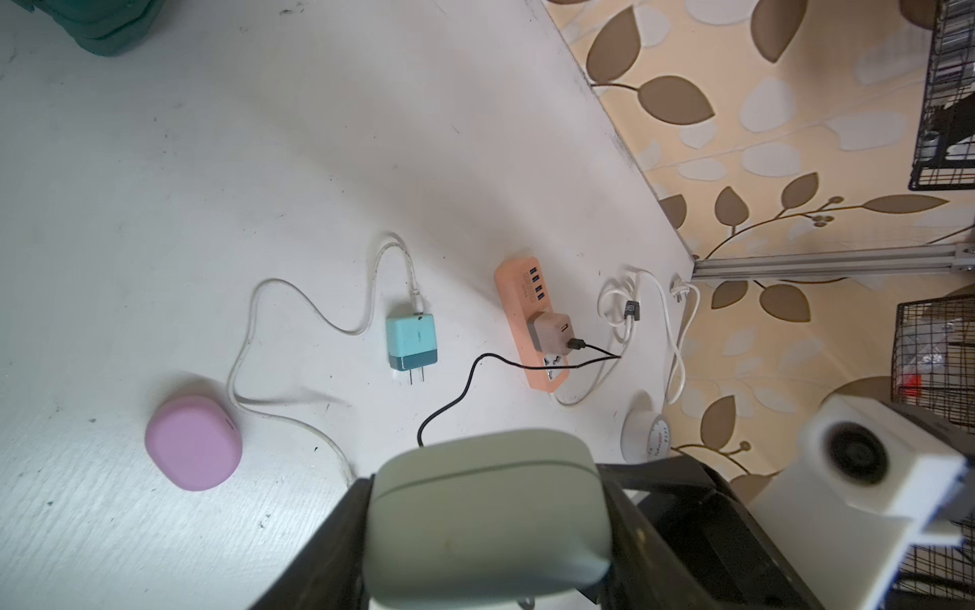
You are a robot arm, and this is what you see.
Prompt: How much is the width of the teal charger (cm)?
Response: ~4.3 cm

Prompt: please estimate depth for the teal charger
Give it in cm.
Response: ~30.5 cm

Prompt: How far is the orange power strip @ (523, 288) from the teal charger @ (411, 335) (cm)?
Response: ~14.3 cm

